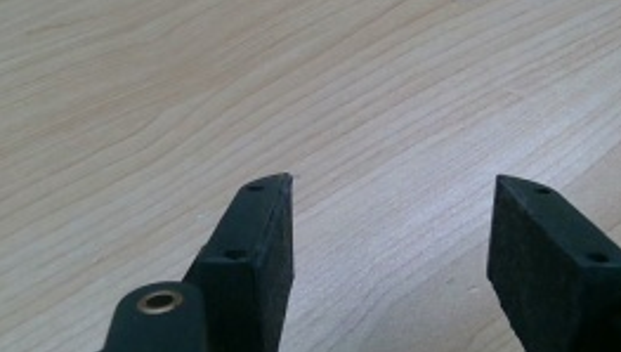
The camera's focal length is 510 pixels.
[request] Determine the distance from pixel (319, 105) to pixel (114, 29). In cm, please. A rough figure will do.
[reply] 11 centimeters
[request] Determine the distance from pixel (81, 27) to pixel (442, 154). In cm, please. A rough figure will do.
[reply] 18 centimeters
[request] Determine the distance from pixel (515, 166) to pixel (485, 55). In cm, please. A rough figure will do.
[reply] 6 centimeters
